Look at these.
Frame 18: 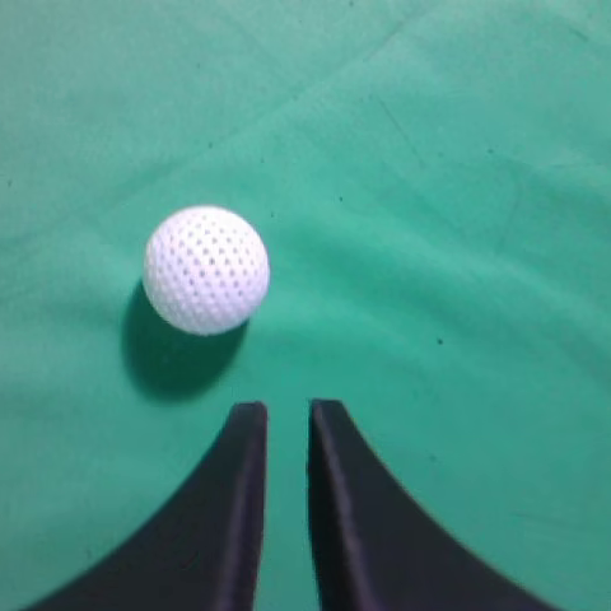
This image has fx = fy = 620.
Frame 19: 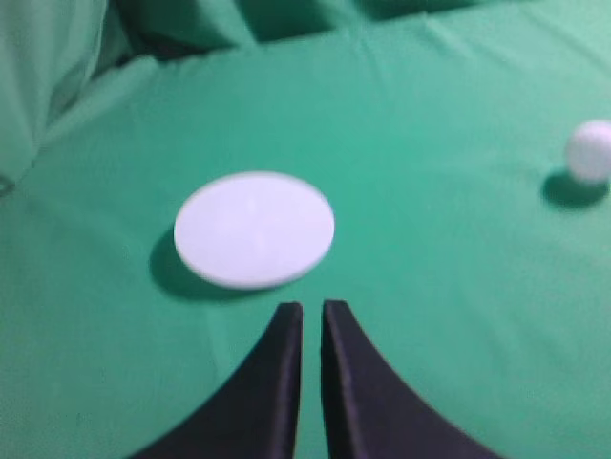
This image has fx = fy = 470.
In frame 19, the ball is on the right.
